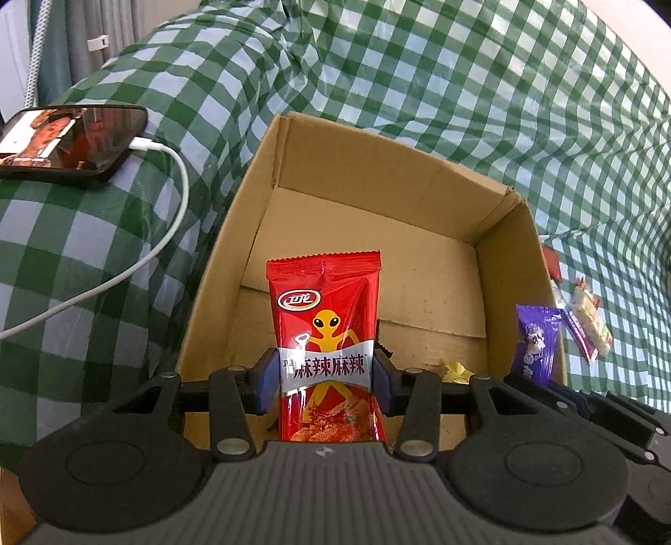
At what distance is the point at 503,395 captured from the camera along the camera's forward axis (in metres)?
0.080

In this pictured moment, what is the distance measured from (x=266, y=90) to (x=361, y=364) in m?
0.394

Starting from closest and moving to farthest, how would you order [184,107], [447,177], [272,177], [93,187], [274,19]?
[93,187]
[184,107]
[447,177]
[272,177]
[274,19]

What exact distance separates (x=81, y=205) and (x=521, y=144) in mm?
572

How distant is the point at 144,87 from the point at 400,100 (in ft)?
1.342

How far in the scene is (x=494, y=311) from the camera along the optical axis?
0.307 metres

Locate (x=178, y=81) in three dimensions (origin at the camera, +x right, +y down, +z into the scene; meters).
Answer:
(-0.139, -0.187, 0.226)

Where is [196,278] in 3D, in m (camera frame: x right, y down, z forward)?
(-0.124, -0.001, 0.279)

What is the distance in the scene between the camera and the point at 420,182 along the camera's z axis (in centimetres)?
30.4

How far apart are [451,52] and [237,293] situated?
1.676 ft

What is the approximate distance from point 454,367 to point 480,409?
8.55 inches

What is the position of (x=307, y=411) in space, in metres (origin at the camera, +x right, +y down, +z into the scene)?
(-0.009, 0.063, 0.140)

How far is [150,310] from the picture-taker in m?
0.215

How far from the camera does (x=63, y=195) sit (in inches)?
5.58

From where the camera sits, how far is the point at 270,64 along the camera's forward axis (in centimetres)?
35.5

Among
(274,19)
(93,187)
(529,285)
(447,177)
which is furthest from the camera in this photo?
(274,19)

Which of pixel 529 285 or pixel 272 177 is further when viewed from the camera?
pixel 272 177

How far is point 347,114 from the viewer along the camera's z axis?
471mm

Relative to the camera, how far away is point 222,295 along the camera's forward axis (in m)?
0.210

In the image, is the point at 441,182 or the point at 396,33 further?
the point at 396,33

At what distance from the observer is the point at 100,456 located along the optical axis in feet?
0.148

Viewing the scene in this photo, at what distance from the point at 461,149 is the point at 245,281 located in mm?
379
